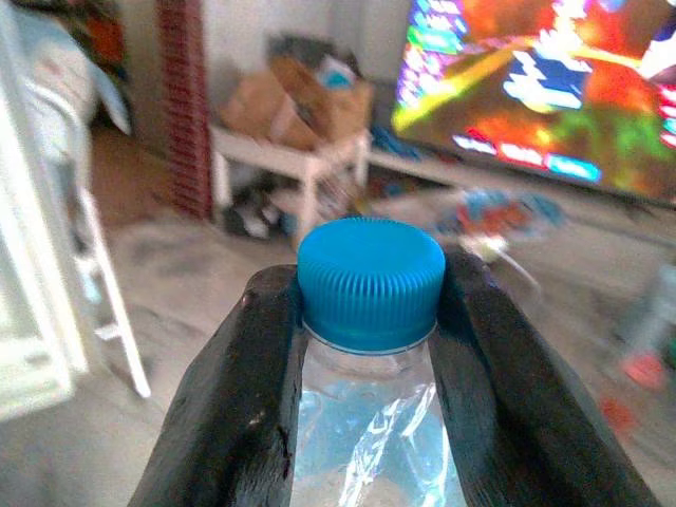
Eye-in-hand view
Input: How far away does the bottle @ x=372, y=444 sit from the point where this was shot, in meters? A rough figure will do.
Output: 0.10 m.
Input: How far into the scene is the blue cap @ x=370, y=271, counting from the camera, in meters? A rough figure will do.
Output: 0.08 m.
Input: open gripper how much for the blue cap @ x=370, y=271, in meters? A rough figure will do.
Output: 0.03 m.
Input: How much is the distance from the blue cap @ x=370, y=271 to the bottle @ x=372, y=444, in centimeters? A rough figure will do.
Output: 5 cm.
